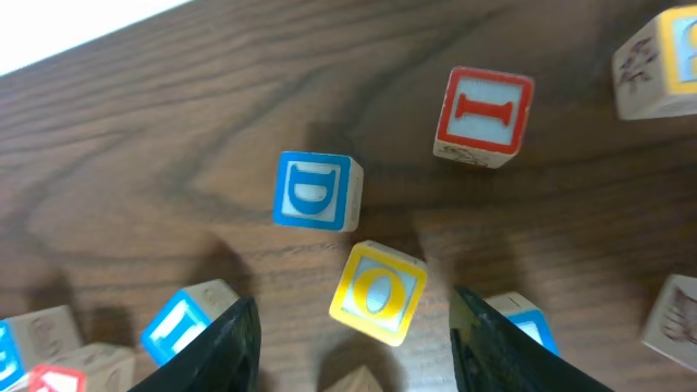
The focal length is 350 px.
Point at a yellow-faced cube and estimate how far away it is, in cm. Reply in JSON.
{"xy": [383, 278], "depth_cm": 13.1}
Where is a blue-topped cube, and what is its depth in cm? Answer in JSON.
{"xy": [320, 178], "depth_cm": 14.1}
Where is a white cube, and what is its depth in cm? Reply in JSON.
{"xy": [655, 60], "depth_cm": 12.2}
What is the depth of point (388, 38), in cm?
17.2
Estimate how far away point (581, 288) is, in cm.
14.3
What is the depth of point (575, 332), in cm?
14.2
